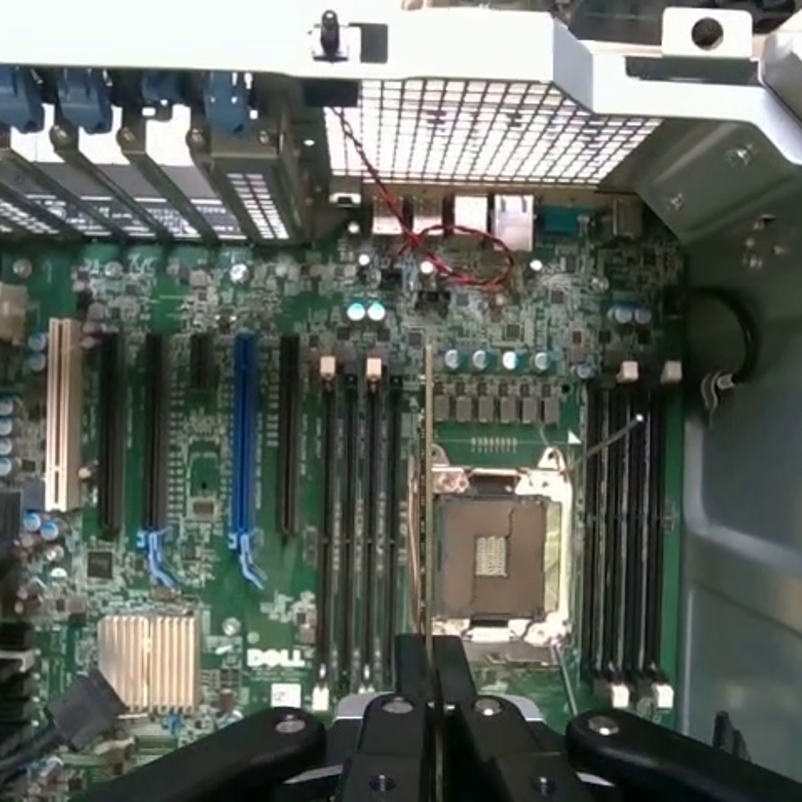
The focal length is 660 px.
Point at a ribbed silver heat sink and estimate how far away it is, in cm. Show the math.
Pixel: (149, 657)
Endpoints: (97, 661), (197, 661)
Span in pixels = 197 - 97 = 100 px
Real span ≈ 4.5 cm
Distance = focal length × real span / span in pixels = 660 × 4.5 / 100 = 29.7 cm
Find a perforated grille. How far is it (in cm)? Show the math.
Pixel: (482, 136)
Endpoints: (354, 130), (645, 138)
Span in pixels = √((645 - 354)² + (138 - 130)²) = 291 px
Real span ≈ 10.1 cm
Distance = focal length × real span / span in pixels = 660 × 10.1 / 291 = 22.9 cm
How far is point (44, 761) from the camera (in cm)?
30.4
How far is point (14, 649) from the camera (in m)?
0.303
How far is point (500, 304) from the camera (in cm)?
30.4
